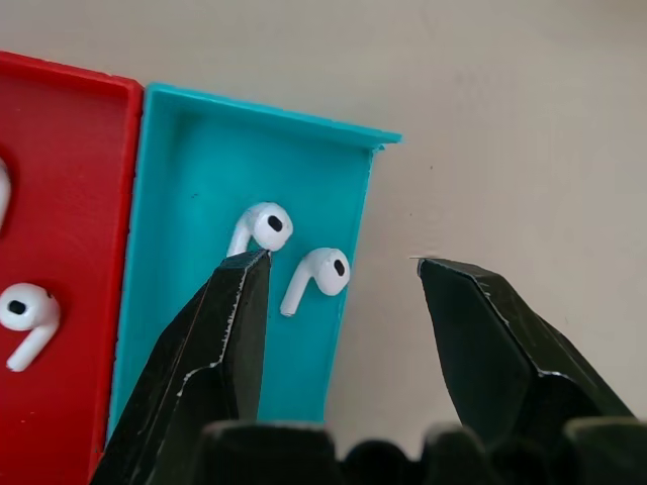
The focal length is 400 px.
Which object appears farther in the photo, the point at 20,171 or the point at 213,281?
the point at 20,171

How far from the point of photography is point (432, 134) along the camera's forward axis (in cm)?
14.4

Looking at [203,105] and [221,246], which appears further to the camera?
[221,246]

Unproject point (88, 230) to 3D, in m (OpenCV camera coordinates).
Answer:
(-0.074, -0.004, 0.128)

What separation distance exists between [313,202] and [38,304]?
95mm

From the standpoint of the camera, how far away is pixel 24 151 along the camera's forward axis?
4.78 inches

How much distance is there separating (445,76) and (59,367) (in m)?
0.168

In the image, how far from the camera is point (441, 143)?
145 mm

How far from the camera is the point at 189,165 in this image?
0.132 meters

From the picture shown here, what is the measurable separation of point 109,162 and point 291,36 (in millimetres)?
71

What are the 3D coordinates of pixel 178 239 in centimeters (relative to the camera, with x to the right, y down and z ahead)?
(-4.7, -0.1, 13.6)

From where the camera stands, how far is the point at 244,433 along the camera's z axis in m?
0.051

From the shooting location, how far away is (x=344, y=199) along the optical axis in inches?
5.60

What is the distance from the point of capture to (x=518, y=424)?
0.063 meters

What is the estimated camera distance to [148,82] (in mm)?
126

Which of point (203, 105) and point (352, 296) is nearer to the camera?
point (203, 105)

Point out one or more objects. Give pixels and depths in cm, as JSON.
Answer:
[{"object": "earbuds", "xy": [321, 271], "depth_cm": 13.5}]

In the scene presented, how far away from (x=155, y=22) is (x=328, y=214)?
83 millimetres
